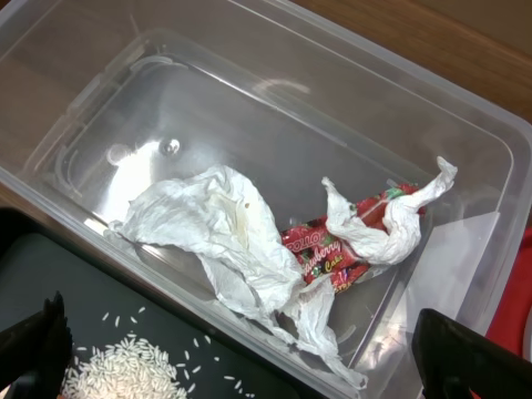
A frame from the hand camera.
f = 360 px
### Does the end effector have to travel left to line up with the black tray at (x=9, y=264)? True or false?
True.

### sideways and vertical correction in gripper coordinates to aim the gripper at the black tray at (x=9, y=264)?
Left: 7 inches, then down: 4 inches.

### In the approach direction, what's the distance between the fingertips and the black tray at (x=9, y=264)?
6 inches.

